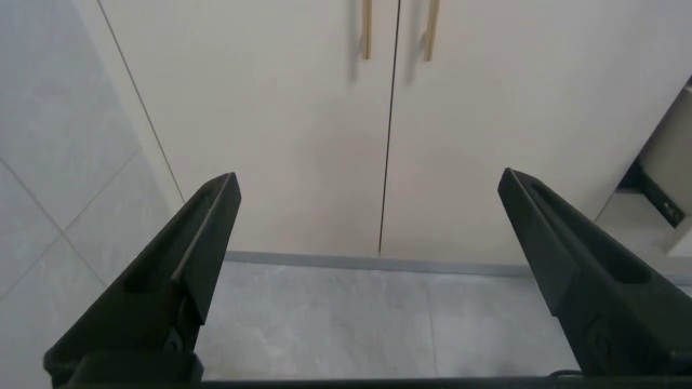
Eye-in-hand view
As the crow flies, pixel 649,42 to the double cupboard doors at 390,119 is 14 inches.
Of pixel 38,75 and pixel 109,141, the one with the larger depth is pixel 109,141.
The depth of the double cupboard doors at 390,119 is 21 inches.
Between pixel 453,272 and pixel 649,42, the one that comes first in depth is pixel 649,42.
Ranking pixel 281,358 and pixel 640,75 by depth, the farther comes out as pixel 281,358.
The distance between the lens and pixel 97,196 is 20 inches.
